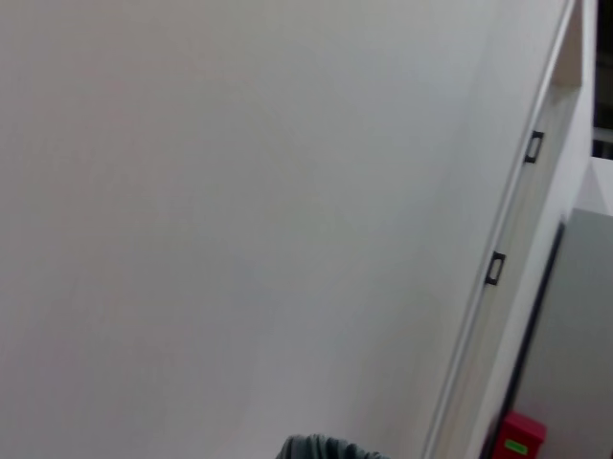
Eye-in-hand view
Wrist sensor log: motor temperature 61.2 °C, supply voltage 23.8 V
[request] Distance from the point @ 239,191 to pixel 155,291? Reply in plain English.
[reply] Around 10.1 cm.
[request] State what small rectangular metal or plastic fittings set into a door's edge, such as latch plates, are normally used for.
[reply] Holding a door shut
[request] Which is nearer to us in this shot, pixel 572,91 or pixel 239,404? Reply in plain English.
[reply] Pixel 239,404.
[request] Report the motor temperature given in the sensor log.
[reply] The motor temperature is 61.2 °C.
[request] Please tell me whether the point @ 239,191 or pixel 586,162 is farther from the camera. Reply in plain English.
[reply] Pixel 586,162 lies farther out.
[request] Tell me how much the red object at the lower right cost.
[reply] I can't tell its price from the photo.
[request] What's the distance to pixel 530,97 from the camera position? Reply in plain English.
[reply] The camera is 135.4 cm from pixel 530,97.
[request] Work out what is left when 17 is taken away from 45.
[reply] 28
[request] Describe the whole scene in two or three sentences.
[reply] A large, plain whitish panel fills most of the view, with a pale edge slanting along its right side that carries two small dark rectangular fittings. Beyond it on the right are a grey surface and a red object with a green patch near the bottom. A dark, ridged object pokes into view at the bottom edge.
